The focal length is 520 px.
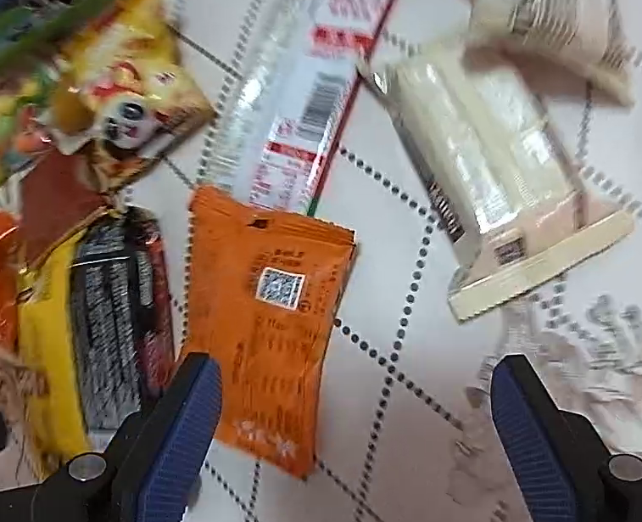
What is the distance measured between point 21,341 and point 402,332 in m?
0.220

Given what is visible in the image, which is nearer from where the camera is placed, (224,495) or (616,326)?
(616,326)

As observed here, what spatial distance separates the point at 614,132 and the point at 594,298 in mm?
70

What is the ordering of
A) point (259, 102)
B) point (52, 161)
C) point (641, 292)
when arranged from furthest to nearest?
1. point (52, 161)
2. point (259, 102)
3. point (641, 292)

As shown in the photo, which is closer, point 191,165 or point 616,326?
point 616,326

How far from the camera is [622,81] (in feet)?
0.592

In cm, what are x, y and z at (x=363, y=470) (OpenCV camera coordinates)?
(1.7, 9.2, 21.7)

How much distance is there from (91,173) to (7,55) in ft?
0.420

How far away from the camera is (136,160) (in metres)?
0.280

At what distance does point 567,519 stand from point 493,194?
149 millimetres

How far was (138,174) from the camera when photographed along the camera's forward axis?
0.288m

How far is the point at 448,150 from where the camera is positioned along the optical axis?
0.663 feet

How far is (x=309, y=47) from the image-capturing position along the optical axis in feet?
0.841

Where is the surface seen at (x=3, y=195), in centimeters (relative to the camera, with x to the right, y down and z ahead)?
(-23.4, -4.4, 33.2)

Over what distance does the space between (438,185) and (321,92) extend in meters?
0.080

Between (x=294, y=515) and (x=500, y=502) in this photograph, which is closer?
(x=500, y=502)

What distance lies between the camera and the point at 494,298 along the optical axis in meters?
0.198

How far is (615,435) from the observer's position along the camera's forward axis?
0.564 ft

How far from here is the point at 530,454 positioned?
0.084 meters

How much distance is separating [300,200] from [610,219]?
13.5 centimetres

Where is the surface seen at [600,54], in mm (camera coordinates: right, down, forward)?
(111, -81, 175)

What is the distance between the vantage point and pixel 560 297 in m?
0.190

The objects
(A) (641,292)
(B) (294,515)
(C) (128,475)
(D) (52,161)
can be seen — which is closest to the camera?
(C) (128,475)
